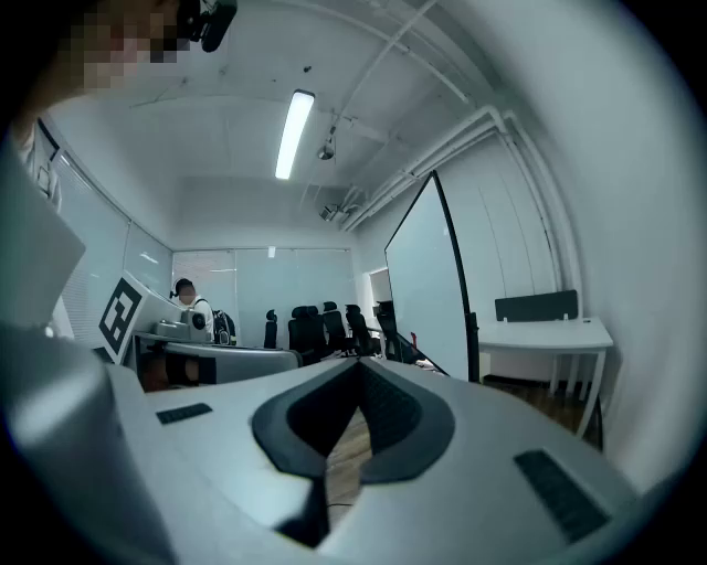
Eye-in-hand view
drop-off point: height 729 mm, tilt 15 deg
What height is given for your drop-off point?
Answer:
The drop-off point's height is given as 729 mm.
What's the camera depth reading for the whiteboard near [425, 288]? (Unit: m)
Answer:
0.84 m.
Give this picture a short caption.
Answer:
Wide-angle gripper view of an office room
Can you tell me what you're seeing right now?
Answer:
I see a fisheye view of an office-like room with a whiteboard, black chairs, a white table, a person in the background and my gripper's jaws in front.
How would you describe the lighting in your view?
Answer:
Dim and cool-toned, with dark corners
